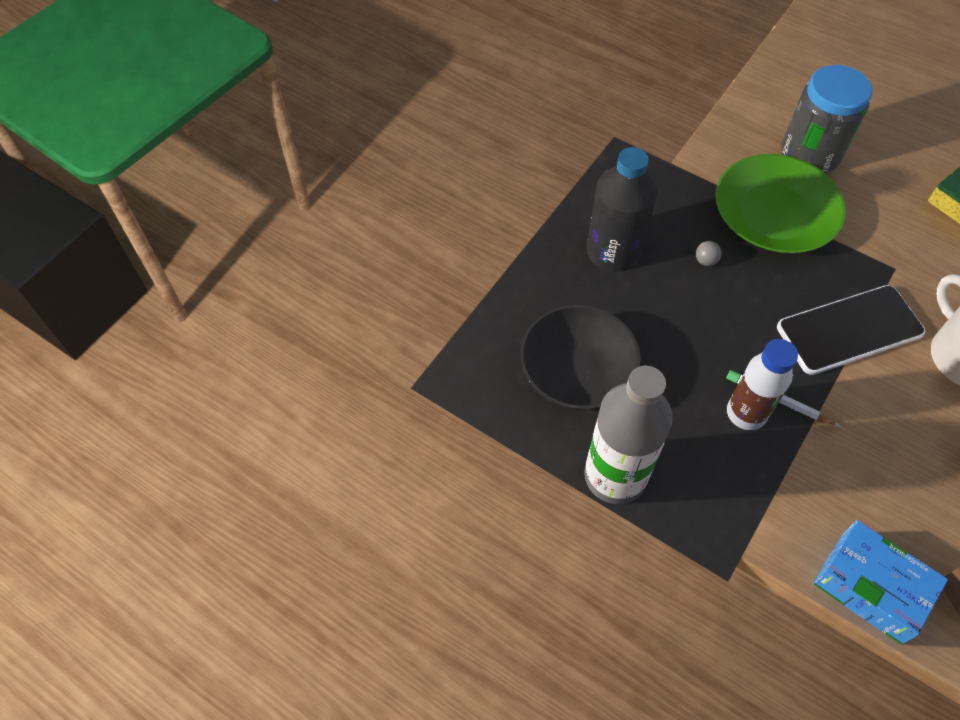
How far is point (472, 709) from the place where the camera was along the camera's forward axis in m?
1.459

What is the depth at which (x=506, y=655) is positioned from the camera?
1503 mm

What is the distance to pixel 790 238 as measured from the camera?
1012 mm

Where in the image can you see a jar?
[827, 116]

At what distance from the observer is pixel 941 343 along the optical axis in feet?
3.010

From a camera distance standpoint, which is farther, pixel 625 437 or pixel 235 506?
pixel 235 506

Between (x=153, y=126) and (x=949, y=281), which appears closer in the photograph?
(x=949, y=281)

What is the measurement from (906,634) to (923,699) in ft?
2.809

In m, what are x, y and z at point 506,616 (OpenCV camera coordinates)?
(0.047, 0.451, 1.536)

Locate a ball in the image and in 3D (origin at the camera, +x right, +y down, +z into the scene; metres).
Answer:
(708,253), at (0.255, -0.119, 0.976)

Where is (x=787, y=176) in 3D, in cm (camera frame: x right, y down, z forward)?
(37.0, -22.1, 105.1)

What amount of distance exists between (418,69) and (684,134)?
69.0cm

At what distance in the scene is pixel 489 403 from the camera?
0.910 metres

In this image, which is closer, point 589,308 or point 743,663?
point 589,308

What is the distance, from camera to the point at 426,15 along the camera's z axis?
2334mm

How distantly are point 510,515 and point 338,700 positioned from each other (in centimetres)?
43.9

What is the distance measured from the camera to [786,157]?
1.051 m

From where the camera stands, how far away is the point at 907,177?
1.064 metres

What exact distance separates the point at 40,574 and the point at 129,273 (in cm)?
61.4
